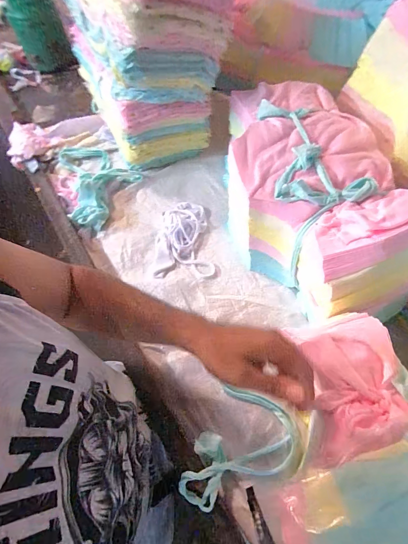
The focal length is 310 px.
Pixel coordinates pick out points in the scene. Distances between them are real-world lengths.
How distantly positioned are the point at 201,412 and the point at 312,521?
0.24m

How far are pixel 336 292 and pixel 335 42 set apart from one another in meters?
0.67

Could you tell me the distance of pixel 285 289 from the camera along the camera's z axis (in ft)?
1.97

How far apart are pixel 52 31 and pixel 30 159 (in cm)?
40.3

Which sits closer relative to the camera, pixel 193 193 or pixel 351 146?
pixel 351 146

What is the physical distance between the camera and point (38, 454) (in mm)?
237

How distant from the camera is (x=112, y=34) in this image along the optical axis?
0.59 metres

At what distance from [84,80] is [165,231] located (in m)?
0.62

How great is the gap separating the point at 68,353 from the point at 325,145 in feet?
1.77

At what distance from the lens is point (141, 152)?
73.1cm

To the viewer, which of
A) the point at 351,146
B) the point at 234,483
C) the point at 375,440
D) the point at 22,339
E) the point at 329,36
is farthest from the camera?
the point at 329,36

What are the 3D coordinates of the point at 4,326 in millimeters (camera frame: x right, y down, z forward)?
(-153, 42, 235)

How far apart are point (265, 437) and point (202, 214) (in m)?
0.45

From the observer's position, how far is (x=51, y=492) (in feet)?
0.79

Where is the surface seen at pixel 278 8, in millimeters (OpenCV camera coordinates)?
(198, -699, 832)

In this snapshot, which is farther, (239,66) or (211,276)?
(239,66)

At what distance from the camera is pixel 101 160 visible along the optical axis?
0.81 meters

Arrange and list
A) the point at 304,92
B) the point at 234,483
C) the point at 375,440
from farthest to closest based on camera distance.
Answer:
the point at 304,92, the point at 234,483, the point at 375,440

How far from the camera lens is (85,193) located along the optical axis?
71.7 cm

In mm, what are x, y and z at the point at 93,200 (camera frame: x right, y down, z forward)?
(-248, -161, 694)

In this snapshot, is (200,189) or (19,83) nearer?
(200,189)

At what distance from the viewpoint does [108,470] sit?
1.049 ft

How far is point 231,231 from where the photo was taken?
69.9 centimetres
